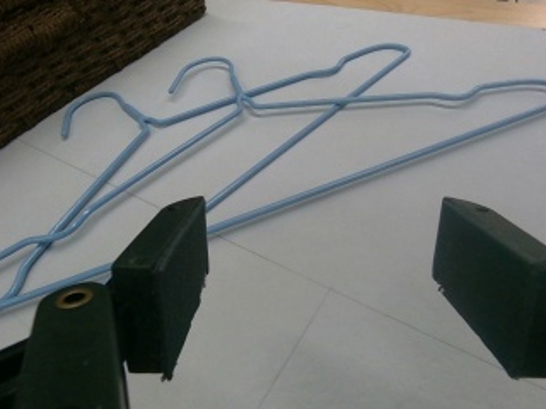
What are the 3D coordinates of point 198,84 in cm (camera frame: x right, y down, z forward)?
(-6.5, -10.6, 32.8)

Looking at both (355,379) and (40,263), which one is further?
(40,263)

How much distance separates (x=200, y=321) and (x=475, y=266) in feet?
0.44

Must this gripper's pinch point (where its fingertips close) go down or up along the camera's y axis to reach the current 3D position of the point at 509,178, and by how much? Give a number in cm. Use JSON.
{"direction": "up", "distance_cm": 2.1}

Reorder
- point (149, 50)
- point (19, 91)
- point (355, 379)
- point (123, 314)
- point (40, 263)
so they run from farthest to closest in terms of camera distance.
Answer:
1. point (149, 50)
2. point (19, 91)
3. point (40, 263)
4. point (355, 379)
5. point (123, 314)

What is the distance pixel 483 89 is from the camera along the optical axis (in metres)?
0.26

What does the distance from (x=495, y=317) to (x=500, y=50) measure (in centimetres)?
29.6

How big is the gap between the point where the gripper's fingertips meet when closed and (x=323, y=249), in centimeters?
8.6

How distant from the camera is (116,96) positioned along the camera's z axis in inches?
13.04

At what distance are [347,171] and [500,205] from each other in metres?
0.09

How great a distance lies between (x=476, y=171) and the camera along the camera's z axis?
0.700 feet

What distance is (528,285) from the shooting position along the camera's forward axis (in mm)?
67

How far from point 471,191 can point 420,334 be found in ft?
0.30

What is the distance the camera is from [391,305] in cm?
16.9

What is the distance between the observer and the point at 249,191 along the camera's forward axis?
23.2 cm

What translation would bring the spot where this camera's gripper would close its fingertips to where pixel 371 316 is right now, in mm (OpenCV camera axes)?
(32, 45, 56)

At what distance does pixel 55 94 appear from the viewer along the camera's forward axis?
1.075 feet

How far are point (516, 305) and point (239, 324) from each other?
0.421 feet

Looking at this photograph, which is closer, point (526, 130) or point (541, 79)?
point (526, 130)

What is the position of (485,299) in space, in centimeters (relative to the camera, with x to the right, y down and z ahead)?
(4.7, 2.1, 8.0)

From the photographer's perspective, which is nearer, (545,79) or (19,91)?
(545,79)

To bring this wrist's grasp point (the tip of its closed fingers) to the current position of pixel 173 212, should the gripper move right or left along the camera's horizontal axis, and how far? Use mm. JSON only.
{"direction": "left", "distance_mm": 38}

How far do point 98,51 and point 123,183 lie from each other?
0.17 metres

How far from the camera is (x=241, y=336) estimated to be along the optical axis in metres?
0.17

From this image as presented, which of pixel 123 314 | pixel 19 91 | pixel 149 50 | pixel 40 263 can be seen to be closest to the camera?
pixel 123 314

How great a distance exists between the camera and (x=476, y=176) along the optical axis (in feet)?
0.69

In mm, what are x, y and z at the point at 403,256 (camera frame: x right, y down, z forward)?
(66, 26, 185)
